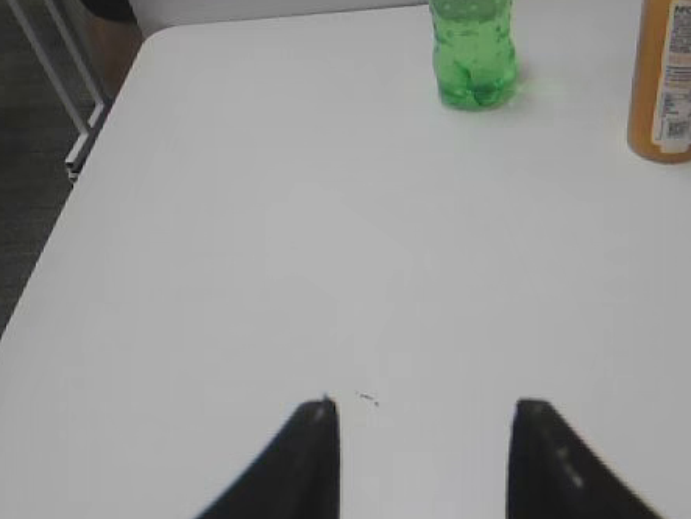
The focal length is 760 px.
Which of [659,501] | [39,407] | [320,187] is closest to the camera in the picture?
[659,501]

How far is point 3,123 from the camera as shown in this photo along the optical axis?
176.0 centimetres

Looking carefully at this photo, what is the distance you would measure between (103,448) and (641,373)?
0.917 feet

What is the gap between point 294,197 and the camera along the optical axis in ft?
1.700

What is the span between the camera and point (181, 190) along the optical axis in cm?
53.7

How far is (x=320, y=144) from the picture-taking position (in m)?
0.553

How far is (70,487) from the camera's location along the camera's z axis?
39.5cm

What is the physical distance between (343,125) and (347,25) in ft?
0.453

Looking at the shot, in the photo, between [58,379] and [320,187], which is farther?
[320,187]

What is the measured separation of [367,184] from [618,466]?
24.7cm

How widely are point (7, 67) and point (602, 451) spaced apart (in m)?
1.900

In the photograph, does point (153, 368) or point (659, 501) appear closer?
point (659, 501)

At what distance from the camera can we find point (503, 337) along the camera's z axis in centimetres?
41.6

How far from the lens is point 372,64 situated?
612mm

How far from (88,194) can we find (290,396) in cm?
23.4

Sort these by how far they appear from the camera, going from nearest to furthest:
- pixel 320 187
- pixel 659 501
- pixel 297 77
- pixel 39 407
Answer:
pixel 659 501, pixel 39 407, pixel 320 187, pixel 297 77

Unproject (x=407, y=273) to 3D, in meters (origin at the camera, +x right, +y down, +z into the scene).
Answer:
(0.038, 0.008, 0.458)

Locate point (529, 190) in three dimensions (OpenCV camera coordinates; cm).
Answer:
(12.0, -4.5, 49.0)

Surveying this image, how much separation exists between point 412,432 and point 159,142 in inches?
12.20

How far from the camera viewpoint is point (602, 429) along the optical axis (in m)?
0.369

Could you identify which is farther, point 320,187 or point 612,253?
point 320,187

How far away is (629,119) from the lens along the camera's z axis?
0.496 metres

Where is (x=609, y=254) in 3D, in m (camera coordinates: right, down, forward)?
(0.156, -0.003, 0.444)
